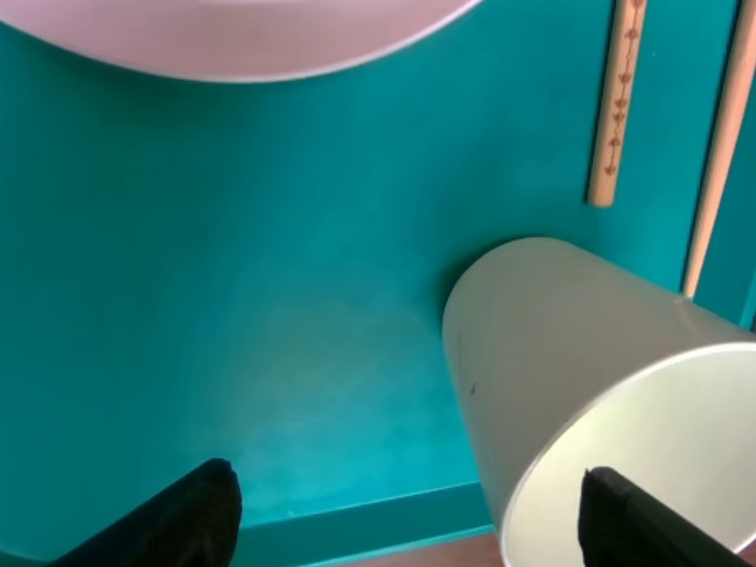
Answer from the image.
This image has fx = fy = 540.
Q: if the gripper shifts left, is it moving away from the teal tray at <182, 249>?
A: nope
Q: Left or right: which lateral move takes the gripper away from the pink plate at <200, 40>?
A: right
Q: Ignoring left and right, is the teal tray at <182, 249> up or down from the pink plate at <200, 40> in the picture?
A: down
